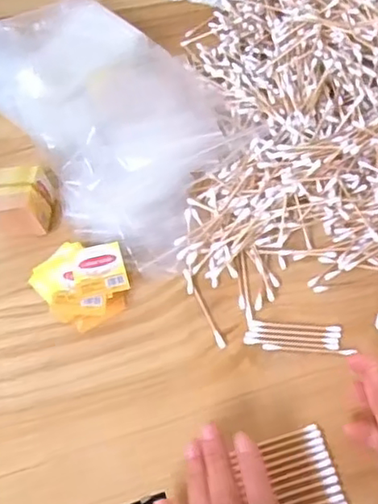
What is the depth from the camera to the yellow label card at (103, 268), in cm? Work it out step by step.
Opposite edges: (72, 272), (127, 272)
Physical size across the view ≈ 4.2 cm
Size in pixels = 127 - 72 = 55 px
Focal length ≈ 590 px
Depth = focal length × physical size / size in pixels = 590 × 4.2 / 55 = 45.1 cm
